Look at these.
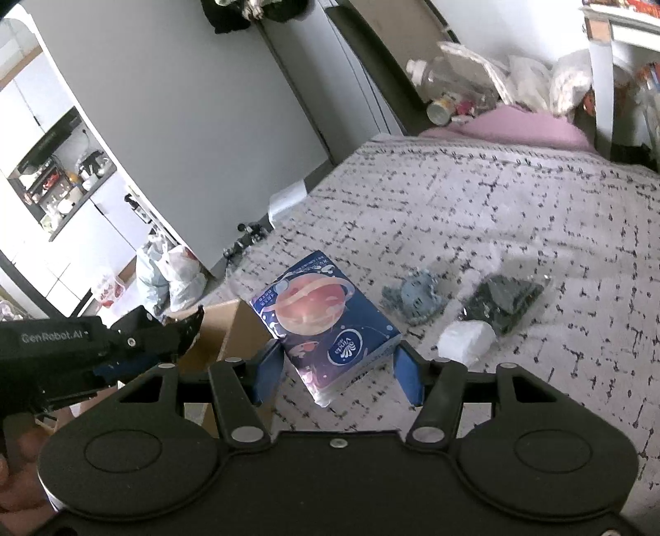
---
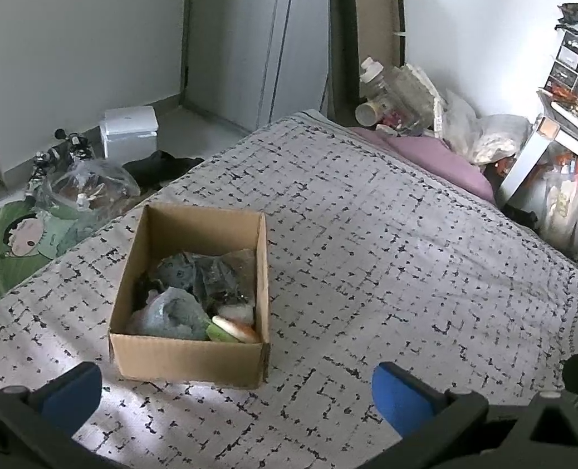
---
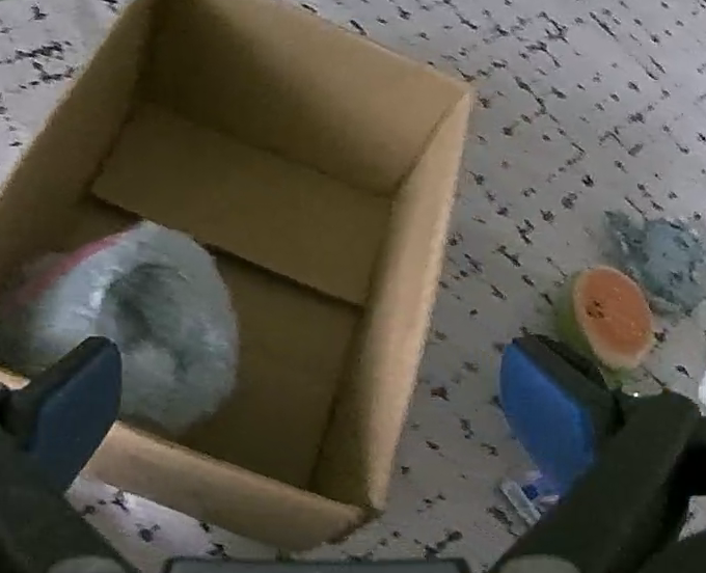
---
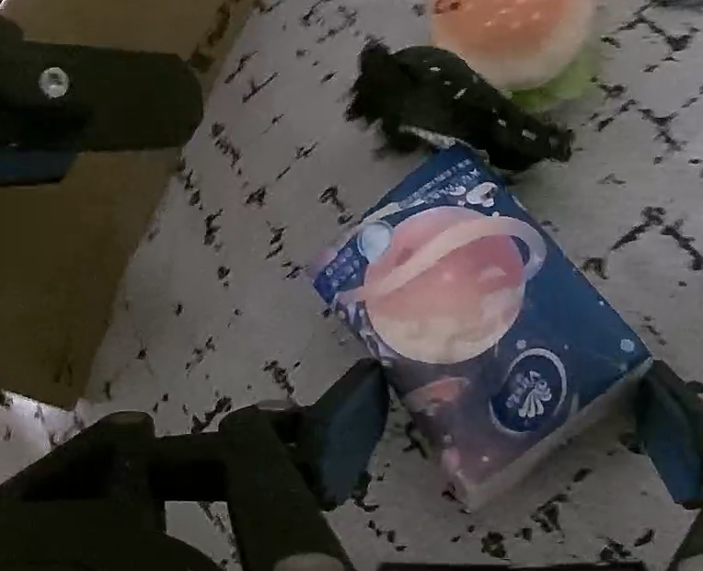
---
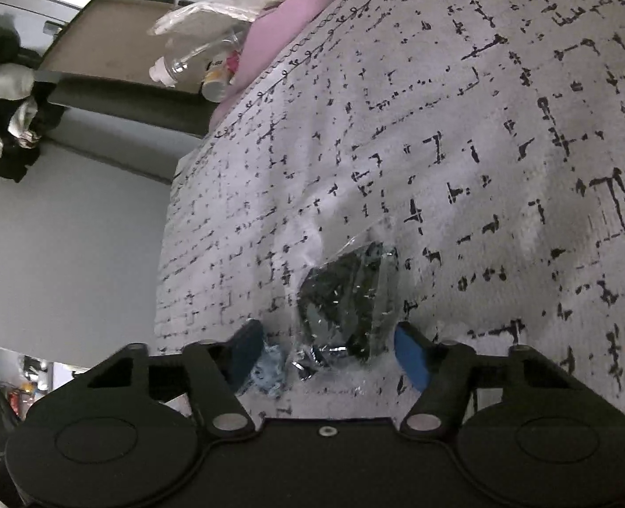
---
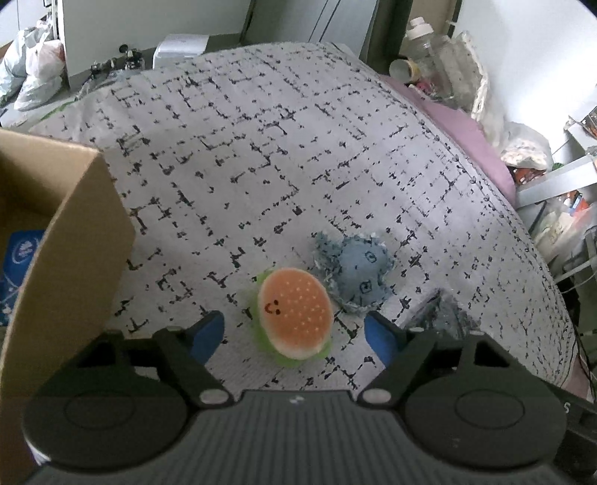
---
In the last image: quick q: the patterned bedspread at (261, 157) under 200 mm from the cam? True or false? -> False
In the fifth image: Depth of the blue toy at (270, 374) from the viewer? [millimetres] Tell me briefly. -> Roughly 219 mm from the viewpoint.
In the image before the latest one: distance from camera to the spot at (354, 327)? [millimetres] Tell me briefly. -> 149 mm from the camera.
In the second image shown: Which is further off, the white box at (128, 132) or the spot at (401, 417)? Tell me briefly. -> the white box at (128, 132)
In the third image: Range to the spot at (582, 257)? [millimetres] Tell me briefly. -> 429 mm or so.
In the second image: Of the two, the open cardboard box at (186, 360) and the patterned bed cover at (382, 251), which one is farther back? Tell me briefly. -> Looks like the patterned bed cover.
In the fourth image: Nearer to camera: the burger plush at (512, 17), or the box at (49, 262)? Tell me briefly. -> Looks like the burger plush.
